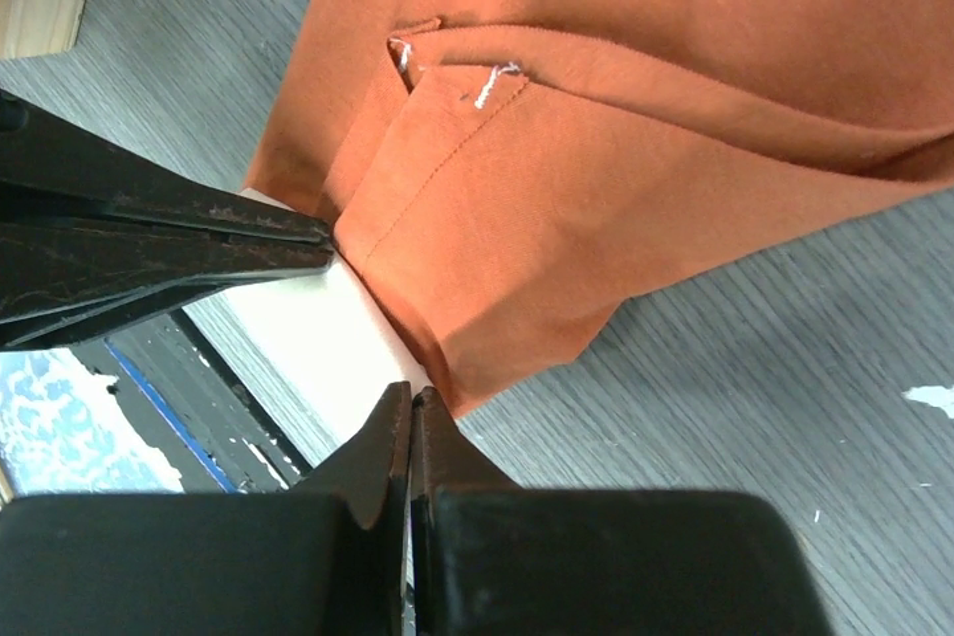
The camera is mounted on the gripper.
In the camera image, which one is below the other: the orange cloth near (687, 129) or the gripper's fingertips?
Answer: In the camera image, the gripper's fingertips are below the orange cloth near (687, 129).
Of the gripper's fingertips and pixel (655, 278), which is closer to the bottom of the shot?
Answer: The gripper's fingertips are nearer the bottom of the shot than pixel (655, 278).
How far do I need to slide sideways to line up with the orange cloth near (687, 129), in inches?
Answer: Looks like 1.8 in right.
